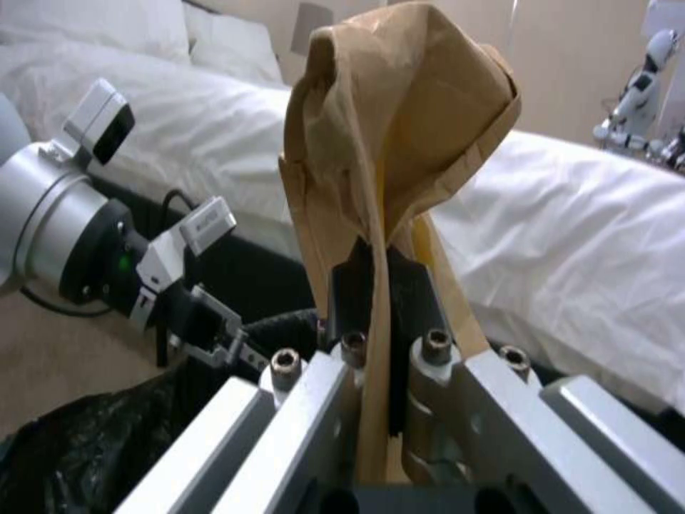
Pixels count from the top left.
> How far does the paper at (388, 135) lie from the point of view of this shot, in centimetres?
Around 13.0 centimetres.
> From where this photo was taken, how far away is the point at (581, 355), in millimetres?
The camera is 408 millimetres from the point at (581, 355).
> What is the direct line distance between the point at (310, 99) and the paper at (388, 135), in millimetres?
The distance is about 31 millimetres.
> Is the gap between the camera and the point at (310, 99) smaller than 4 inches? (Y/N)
N
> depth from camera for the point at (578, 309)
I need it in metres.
Maybe 0.412 metres.
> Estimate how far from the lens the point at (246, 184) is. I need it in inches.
It's about 24.2 inches away.
